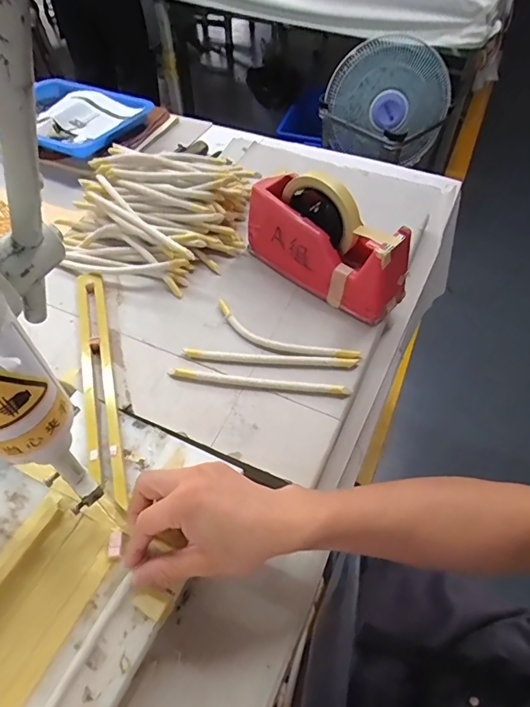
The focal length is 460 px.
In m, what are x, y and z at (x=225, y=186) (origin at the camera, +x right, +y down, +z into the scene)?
(-0.051, -0.214, 0.590)

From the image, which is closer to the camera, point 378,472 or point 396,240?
point 396,240

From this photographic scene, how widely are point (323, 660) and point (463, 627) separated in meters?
0.186

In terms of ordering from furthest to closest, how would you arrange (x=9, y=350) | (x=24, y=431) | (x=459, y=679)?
(x=459, y=679) → (x=24, y=431) → (x=9, y=350)

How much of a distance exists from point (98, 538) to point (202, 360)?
19.8cm

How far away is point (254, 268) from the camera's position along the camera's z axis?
58.3cm

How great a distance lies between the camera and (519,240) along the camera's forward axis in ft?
3.496

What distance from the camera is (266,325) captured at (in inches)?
20.65

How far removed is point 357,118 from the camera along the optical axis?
1443mm

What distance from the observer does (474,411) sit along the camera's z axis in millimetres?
1375

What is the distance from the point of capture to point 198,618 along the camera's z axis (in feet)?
1.351

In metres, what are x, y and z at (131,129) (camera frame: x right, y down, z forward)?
(-0.240, -0.401, 0.825)

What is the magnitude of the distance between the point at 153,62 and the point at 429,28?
1.000 meters

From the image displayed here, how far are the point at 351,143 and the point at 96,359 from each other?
1.348m

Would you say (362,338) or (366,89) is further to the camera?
(366,89)

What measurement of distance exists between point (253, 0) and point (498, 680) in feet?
6.488

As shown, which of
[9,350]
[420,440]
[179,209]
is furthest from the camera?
[420,440]

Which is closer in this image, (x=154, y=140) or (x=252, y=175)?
(x=252, y=175)

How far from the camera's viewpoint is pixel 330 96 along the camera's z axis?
57.94 inches

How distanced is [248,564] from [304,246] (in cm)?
33.2

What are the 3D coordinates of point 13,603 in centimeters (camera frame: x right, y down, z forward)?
(-19.6, 19.5, 35.8)

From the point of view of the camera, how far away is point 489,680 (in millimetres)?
438

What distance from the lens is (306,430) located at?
1.474 feet
